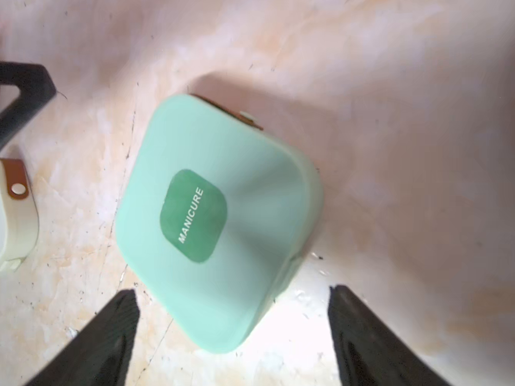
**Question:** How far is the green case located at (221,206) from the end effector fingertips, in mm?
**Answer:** The green case located at (221,206) is 44 millimetres away.

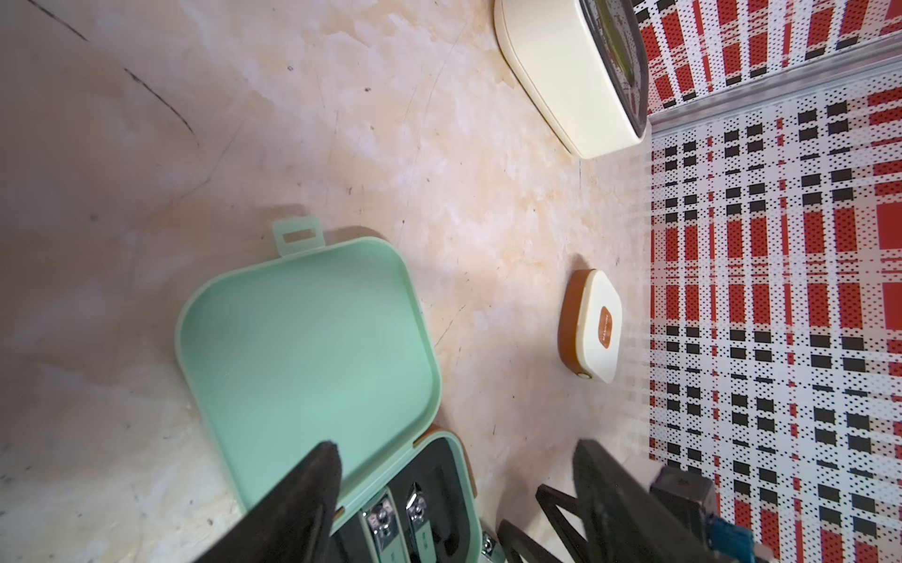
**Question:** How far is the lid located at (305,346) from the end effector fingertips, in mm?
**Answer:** The lid located at (305,346) is 87 millimetres away.

